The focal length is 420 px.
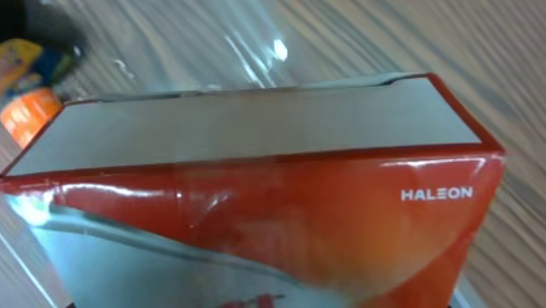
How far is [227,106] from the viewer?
67mm

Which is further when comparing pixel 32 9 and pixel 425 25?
pixel 425 25

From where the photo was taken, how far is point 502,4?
22.3 centimetres

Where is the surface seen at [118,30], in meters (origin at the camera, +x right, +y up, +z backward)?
(-0.081, 0.065, -0.215)

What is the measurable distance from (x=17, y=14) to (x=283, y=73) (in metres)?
0.12

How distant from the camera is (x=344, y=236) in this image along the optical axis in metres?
0.06

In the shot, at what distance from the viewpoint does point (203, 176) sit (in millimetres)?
52

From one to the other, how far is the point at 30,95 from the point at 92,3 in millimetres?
60

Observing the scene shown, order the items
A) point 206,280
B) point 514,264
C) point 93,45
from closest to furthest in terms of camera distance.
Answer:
point 206,280 < point 93,45 < point 514,264

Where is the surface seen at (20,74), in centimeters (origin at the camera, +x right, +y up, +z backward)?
(-10.8, 3.4, -17.4)

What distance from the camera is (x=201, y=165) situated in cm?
5.3

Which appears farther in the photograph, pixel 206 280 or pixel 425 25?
pixel 425 25

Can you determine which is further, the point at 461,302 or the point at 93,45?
the point at 461,302

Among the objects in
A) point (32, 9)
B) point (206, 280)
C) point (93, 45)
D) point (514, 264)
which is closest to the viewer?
point (206, 280)

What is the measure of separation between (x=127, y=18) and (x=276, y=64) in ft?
0.27

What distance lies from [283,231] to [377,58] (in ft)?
0.61

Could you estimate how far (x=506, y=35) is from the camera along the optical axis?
22.5 cm

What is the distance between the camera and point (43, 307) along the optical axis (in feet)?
0.75

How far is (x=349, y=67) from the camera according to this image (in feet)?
0.73

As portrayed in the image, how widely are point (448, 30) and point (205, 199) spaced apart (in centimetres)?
21.1

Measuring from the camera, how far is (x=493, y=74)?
227 mm

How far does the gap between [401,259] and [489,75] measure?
204mm

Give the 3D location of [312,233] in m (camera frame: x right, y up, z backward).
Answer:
(0.005, -0.010, -0.055)
